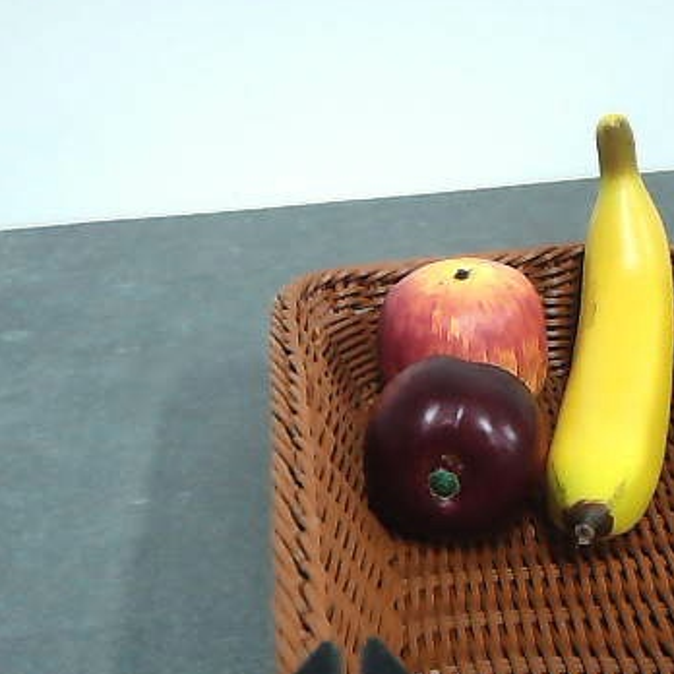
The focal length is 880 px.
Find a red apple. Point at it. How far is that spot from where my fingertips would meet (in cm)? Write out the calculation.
Where the fingertips would meet: at (358, 667), depth ≈ 12.3 cm
Red apple: at (463, 308), depth ≈ 33.3 cm
Forward = object depth − fingertip depth = 33.3 − 12.3 = 21.0 cm
Right of the fingertips ≈ 4.2 cm
Down from the fingertips ≈ -8.6 cm
Total distance = √(forward² + right² + down²) = √(21.0² + 4.2² + (-8.6)²) = 23.1 cm
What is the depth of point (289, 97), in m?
0.655
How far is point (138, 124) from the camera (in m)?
0.654
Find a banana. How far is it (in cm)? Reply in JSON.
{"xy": [605, 456], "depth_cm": 28.7}
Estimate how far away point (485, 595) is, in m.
0.292
